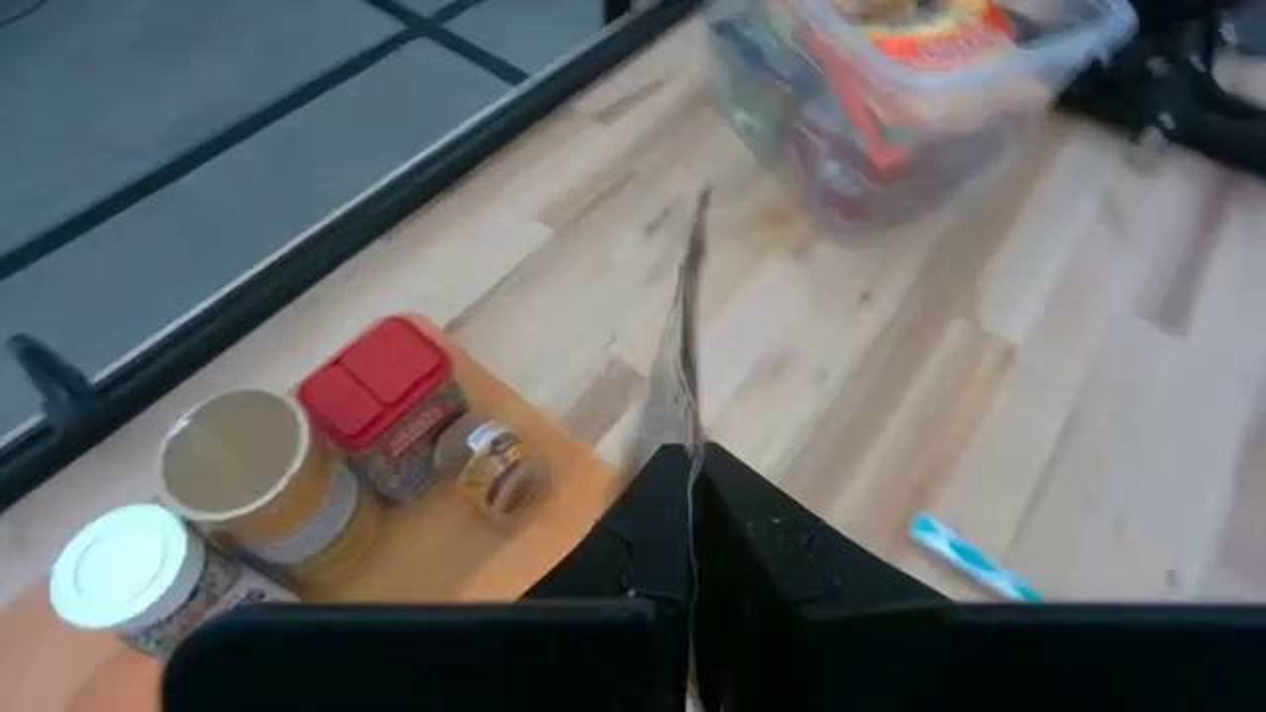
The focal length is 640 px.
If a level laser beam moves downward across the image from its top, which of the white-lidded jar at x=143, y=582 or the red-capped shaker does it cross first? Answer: the red-capped shaker
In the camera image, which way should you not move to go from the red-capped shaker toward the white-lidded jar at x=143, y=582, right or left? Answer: right
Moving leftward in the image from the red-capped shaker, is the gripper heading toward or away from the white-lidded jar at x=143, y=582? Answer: toward
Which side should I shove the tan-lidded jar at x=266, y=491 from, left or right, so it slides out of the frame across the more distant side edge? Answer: left
